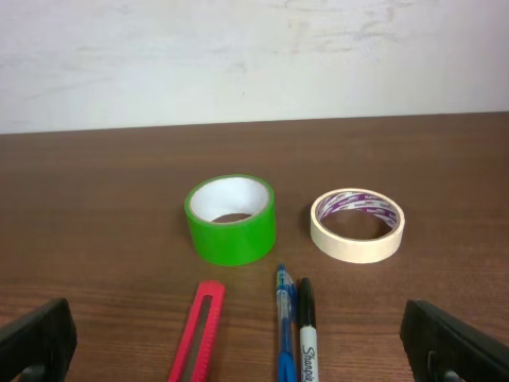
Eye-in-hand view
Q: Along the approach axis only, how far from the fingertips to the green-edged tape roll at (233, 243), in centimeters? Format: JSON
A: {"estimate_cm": 20.1}
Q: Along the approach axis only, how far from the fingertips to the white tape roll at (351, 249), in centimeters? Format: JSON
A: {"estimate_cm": 19.6}
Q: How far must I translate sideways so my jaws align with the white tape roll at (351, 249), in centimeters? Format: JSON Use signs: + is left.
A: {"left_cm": -10.1}
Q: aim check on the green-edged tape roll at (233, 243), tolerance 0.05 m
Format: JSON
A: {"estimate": false}
